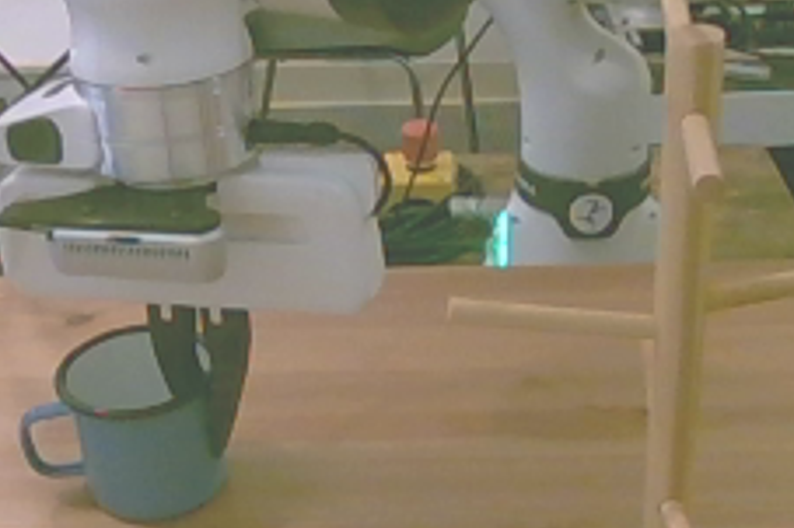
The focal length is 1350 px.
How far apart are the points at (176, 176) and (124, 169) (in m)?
0.025
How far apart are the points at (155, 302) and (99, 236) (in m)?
0.047
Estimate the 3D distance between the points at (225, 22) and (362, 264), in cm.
13.2
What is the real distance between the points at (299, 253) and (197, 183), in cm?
6.0
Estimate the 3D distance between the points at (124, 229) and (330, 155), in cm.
11.5
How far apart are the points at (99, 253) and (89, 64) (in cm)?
11.1
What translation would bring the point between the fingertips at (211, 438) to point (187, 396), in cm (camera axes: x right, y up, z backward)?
-1.0, 2.4, 2.5
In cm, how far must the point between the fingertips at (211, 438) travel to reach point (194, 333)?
6.8
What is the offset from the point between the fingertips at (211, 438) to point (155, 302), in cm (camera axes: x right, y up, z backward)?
-2.3, 7.5, 5.2
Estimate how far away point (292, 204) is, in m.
0.656
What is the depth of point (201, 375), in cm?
73.0
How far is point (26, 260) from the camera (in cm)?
70.8
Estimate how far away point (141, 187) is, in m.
0.655
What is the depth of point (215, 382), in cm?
73.0
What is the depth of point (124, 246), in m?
0.690
